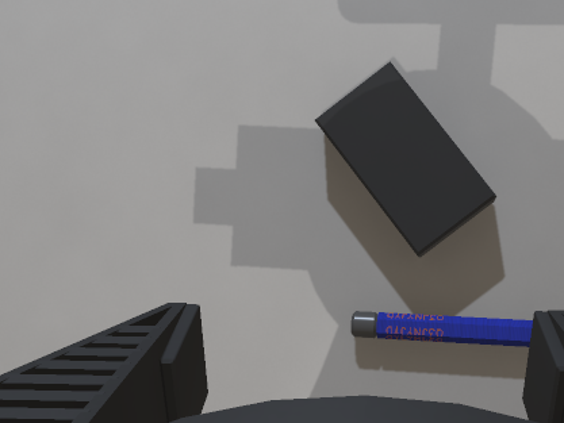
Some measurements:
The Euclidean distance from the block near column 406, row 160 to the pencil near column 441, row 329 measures 56 millimeters.
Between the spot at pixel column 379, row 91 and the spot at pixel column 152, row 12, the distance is 96 millimeters.
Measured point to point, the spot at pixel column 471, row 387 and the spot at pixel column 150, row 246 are 124 millimeters apart.
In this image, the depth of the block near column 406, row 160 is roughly 216 millimeters.
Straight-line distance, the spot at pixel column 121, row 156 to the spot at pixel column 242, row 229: 54 millimeters.
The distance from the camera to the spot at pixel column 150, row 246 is 253 millimeters.
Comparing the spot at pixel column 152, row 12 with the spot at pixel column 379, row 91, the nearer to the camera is the spot at pixel column 379, row 91.
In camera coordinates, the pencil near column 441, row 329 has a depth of 217 millimeters.
